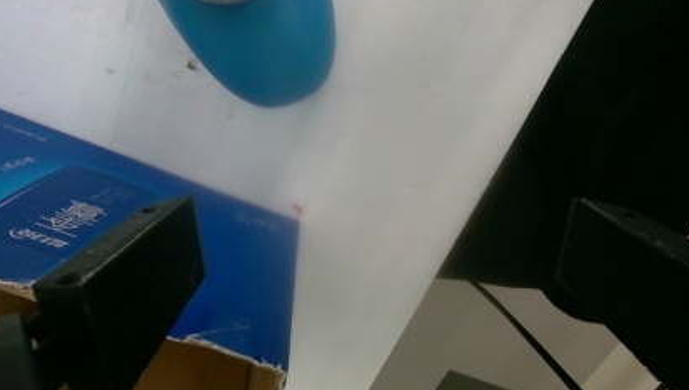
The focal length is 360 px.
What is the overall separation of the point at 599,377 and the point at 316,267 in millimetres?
1407

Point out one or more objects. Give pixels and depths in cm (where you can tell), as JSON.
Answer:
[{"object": "box", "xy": [247, 274], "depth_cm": 21.1}, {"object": "bottle", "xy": [256, 45]}]

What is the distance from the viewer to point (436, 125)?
0.293 meters

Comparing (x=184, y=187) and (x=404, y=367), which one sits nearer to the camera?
(x=184, y=187)

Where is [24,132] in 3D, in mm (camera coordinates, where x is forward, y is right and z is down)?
(243, -217, -42)

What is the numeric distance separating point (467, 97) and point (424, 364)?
3.662 feet

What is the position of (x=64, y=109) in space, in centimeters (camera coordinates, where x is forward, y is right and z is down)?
(26.4, -20.6, -6.3)

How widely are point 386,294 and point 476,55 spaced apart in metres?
0.221

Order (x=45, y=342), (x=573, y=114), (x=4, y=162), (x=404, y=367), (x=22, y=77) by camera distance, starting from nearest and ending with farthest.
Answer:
(x=45, y=342) → (x=4, y=162) → (x=22, y=77) → (x=573, y=114) → (x=404, y=367)

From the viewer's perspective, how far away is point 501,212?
0.327 m

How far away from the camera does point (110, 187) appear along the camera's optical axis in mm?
228

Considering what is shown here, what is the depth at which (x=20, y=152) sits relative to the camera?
0.219 meters

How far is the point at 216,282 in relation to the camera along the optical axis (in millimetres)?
193

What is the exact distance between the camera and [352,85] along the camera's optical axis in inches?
10.89

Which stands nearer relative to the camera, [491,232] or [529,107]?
[529,107]

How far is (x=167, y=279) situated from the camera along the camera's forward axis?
0.081 m

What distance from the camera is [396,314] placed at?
1.156 ft

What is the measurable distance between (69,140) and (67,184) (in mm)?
72
